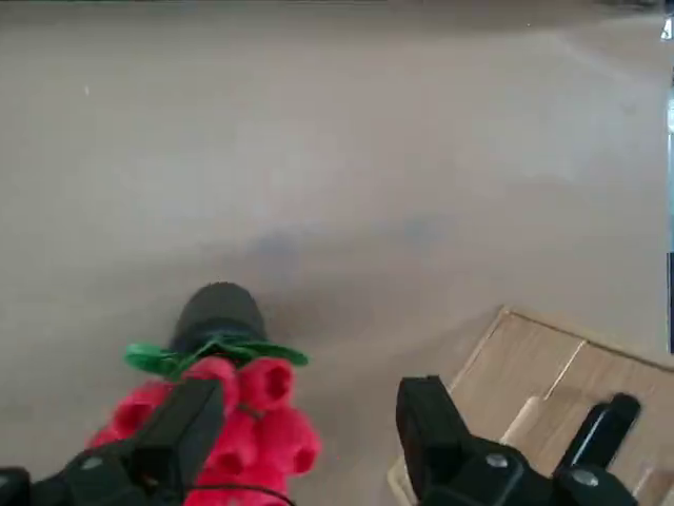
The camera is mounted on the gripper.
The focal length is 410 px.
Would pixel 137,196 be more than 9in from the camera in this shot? Yes.
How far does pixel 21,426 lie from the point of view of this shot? Somewhere near 492mm.
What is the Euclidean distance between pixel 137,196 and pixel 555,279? Roughly 641mm.
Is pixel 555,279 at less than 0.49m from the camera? No.
